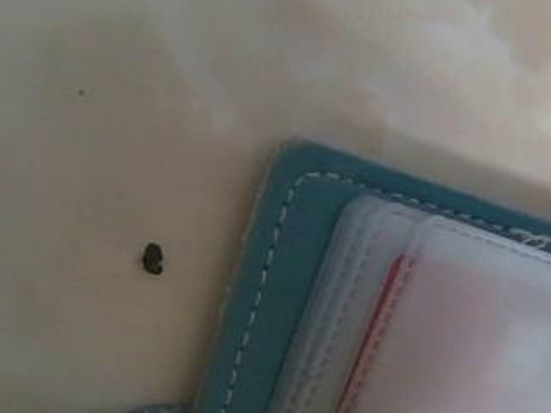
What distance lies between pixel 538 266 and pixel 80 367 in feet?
0.225

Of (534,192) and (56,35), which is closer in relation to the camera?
(56,35)

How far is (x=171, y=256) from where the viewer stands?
3.63 inches

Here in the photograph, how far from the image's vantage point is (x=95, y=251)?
9.0cm

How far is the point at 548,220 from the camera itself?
0.104 meters

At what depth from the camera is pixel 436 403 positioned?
10.1cm

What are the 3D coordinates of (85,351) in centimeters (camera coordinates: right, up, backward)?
(-2.5, -1.9, -9.2)

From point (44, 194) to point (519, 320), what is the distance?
0.231 ft

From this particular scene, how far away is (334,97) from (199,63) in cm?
1.8

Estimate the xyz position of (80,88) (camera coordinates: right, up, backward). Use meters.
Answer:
(-0.023, 0.013, -0.085)

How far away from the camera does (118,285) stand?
3.60 inches

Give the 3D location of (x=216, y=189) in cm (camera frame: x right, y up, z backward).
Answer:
(-0.7, 0.2, -9.2)

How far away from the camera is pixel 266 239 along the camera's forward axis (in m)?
0.092

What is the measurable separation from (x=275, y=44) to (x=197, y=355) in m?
0.043

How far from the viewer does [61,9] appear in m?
0.083

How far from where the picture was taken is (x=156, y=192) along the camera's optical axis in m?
0.090

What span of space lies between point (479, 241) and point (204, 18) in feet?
0.159

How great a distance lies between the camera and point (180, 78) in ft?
0.287

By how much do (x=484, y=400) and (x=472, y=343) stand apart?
0.011 metres
